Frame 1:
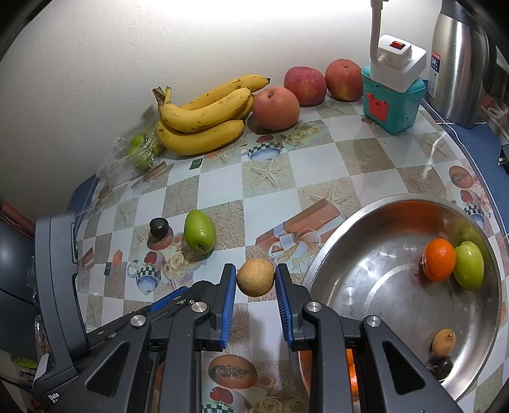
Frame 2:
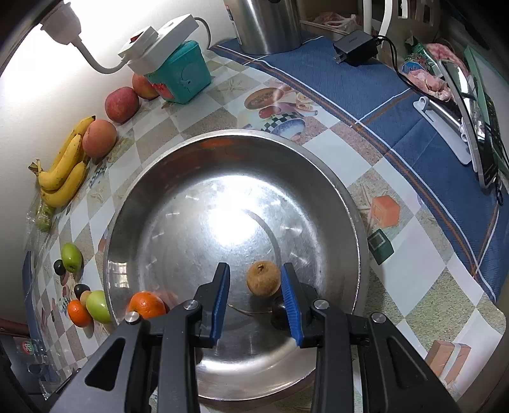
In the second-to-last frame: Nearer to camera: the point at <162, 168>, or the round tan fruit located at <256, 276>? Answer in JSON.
{"result": "round tan fruit located at <256, 276>"}

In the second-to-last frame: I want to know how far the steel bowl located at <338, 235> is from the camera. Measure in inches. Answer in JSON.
{"result_in": 6.2}

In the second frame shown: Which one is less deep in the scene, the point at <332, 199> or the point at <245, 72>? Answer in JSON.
{"result": "point at <332, 199>"}

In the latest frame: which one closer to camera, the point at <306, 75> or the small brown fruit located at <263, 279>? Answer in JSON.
{"result": "small brown fruit located at <263, 279>"}

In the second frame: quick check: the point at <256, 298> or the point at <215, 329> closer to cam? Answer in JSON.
{"result": "point at <215, 329>"}

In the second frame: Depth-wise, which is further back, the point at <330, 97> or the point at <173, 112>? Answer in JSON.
{"result": "point at <173, 112>"}

